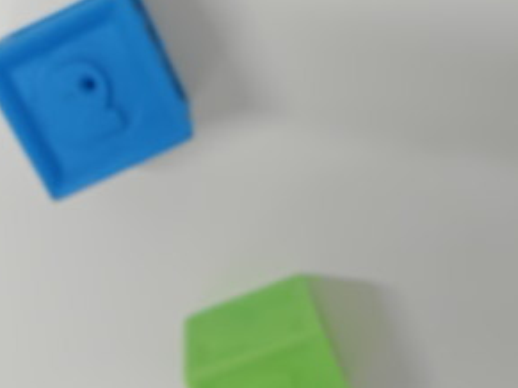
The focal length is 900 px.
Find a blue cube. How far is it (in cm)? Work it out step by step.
Position in the image: (84, 86)
Endpoints: (51, 14), (125, 166)
Span in pixels = sqrt((125 - 51)**2 + (166 - 14)**2) = 169 px
Actual span ~ 5.4 cm
Depth = focal length * actual span / span in pixels = 900 * 5.4 / 169 = 28.8 cm
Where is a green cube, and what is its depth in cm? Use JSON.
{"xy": [266, 383], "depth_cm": 33.0}
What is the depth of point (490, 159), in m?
0.36
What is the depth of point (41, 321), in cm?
37.5
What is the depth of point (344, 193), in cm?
36.0
